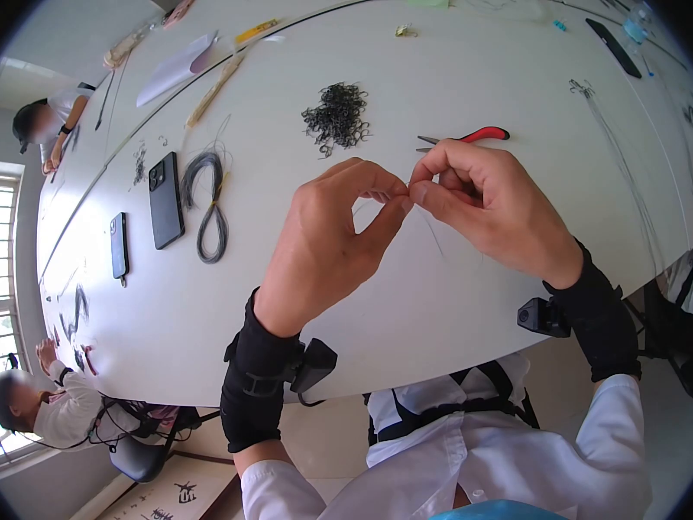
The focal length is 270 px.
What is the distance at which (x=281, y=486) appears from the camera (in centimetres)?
18.5

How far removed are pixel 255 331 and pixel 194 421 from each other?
0.975m

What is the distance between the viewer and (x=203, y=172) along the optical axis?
35.1 cm

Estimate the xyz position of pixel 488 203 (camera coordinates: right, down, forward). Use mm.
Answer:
(96, -39, 158)

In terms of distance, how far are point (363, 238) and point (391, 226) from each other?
24 mm

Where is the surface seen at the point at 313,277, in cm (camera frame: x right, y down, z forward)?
(-2.1, 1.1, 16.5)

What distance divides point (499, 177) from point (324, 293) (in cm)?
13.5

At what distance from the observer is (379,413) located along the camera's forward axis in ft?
1.462

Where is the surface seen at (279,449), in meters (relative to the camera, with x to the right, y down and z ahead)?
(-0.083, 0.233, 0.260)

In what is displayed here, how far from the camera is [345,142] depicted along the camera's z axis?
0.307m

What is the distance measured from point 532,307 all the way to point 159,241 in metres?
0.524

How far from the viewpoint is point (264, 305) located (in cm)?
18.0

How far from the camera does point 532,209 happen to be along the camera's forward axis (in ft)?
0.443

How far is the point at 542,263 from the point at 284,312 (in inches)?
7.08

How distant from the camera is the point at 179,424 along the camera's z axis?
0.714m

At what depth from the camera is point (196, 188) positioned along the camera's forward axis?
1.182 ft

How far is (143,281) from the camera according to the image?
405 mm

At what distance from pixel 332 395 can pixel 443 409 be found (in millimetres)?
200
